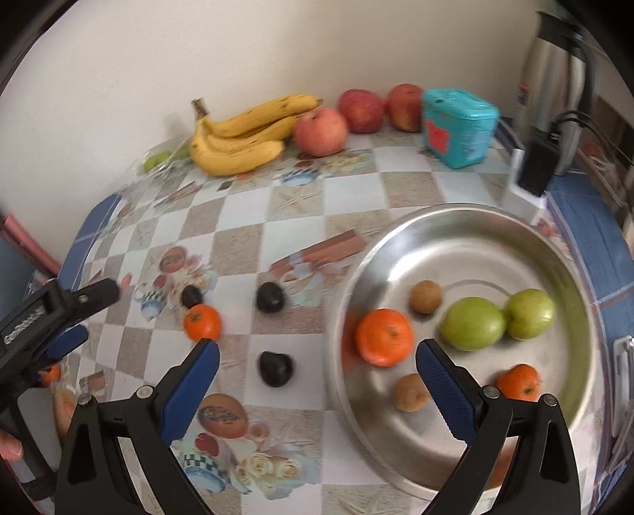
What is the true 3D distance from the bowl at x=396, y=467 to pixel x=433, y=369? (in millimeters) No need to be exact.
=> 78 millimeters
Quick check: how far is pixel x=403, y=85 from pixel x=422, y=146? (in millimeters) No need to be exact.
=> 107 millimeters
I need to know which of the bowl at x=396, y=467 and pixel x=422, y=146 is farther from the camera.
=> pixel x=422, y=146
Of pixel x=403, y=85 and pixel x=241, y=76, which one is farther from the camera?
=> pixel x=241, y=76
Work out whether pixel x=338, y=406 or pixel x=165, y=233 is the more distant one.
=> pixel x=165, y=233
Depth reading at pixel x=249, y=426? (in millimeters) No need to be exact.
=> 162 millimeters
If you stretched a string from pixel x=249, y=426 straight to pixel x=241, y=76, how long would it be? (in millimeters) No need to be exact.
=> 497 millimeters
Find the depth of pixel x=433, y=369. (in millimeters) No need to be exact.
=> 87 millimeters
